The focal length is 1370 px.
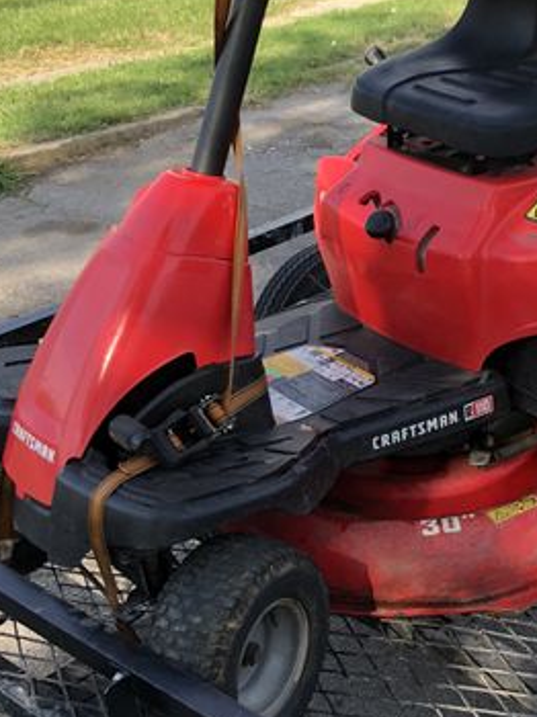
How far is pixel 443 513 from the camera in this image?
107 inches

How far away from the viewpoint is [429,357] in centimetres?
282

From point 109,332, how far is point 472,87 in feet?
3.49

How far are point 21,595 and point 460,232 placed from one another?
1.12m

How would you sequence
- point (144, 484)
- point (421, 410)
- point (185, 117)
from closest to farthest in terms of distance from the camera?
1. point (144, 484)
2. point (421, 410)
3. point (185, 117)

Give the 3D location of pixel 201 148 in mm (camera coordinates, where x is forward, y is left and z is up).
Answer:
(2298, 107, 345)

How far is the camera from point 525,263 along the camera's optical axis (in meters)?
2.65

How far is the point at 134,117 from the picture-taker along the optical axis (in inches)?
293

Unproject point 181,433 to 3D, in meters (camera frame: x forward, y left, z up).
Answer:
(2.28, 0.14, -0.12)

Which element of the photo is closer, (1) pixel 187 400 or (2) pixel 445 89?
(1) pixel 187 400

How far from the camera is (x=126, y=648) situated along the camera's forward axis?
203 centimetres

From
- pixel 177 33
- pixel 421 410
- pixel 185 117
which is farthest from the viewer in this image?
pixel 177 33

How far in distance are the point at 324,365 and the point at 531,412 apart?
17.3 inches

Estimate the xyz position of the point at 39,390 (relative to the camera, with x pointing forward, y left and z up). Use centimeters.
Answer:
(230, 37, -5)

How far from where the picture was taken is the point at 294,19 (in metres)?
10.5

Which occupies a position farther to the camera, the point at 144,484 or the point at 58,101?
the point at 58,101

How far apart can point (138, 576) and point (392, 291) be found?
81cm

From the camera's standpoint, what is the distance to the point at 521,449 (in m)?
2.84

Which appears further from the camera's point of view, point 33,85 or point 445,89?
point 33,85

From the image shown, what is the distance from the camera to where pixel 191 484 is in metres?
2.20

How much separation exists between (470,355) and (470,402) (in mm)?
121

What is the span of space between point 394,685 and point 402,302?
2.60 ft

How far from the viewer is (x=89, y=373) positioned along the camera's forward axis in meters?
2.23
